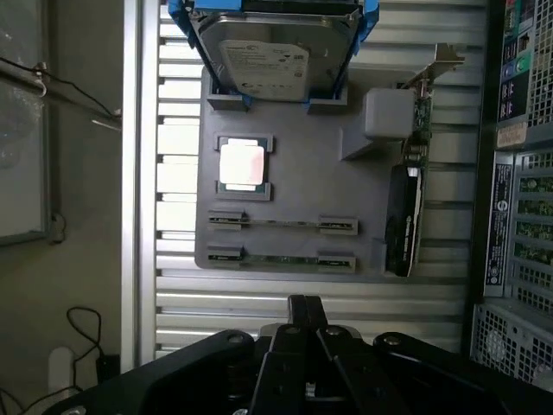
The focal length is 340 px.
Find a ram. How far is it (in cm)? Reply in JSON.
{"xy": [282, 258], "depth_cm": 34.9}
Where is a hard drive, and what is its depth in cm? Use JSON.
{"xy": [263, 60], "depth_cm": 24.4}
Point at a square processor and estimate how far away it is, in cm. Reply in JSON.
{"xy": [241, 162], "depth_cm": 32.9}
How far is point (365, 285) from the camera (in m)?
0.35
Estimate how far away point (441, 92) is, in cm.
34.3
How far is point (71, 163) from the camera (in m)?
1.21
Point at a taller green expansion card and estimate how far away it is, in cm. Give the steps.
Pixel: (405, 215)
Endpoints: (398, 275), (418, 83)
Apparent span = sqrt((418 - 398)**2 + (275 - 83)**2) = 193 px
True span ~ 15.5 cm
Depth = focal length * true span / apparent span = 340 * 15.5 / 193 = 27.3 cm
